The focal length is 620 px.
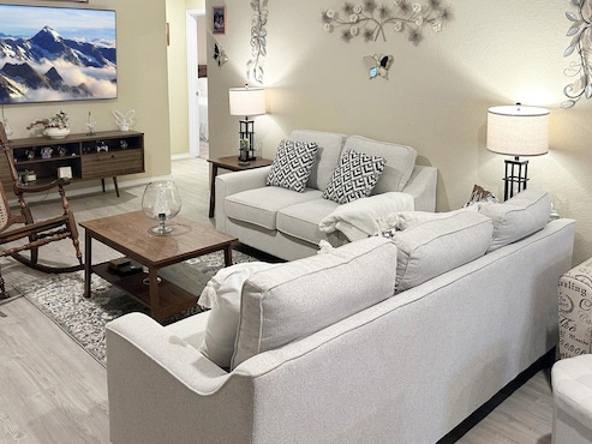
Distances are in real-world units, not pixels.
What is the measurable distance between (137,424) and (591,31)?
10.3 ft

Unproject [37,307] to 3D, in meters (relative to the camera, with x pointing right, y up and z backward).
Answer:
(-1.57, -0.52, -3.73)

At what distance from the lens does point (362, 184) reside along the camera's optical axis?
4304 millimetres

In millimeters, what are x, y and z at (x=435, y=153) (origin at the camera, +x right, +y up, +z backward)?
(998, 496, -4456)

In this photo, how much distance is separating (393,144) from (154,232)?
6.27ft

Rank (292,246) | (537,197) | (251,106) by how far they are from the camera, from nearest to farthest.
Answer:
(537,197) → (292,246) → (251,106)

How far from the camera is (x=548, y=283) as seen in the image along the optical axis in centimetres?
288

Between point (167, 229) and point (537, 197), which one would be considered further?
point (167, 229)

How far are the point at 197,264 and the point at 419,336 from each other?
2.62 m

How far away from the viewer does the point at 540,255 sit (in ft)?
9.04

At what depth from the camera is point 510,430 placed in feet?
8.59

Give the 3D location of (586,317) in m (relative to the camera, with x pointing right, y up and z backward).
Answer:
(1.21, -0.40, -2.61)

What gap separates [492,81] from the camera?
402 cm

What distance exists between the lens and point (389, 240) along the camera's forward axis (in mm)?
2156

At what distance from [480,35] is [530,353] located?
2.16 metres

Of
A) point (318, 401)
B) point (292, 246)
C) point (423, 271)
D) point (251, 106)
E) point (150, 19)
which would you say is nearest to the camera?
point (318, 401)

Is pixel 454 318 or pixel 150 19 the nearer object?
pixel 454 318

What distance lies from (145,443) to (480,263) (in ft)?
4.53

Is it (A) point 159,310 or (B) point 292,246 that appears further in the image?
(B) point 292,246

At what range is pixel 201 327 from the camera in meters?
2.33

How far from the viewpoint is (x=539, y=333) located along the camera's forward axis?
2.90 metres

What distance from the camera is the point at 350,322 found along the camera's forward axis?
186cm

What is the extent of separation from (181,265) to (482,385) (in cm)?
215
